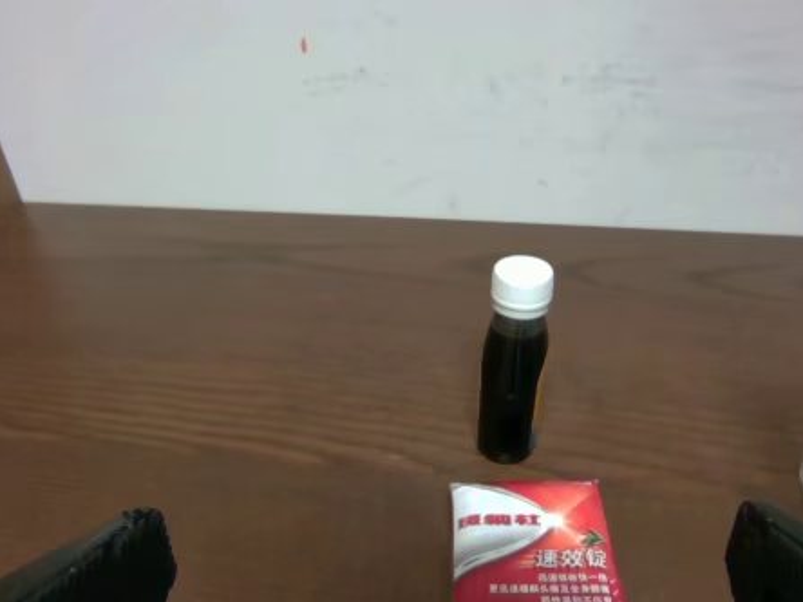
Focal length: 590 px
Which side of the photo is the white cap @ column 523, row 272 not on, right or left?
Left
To slide the white cap @ column 523, row 272 to the horizontal centre of the photo, which way should it move, right or left?
Left
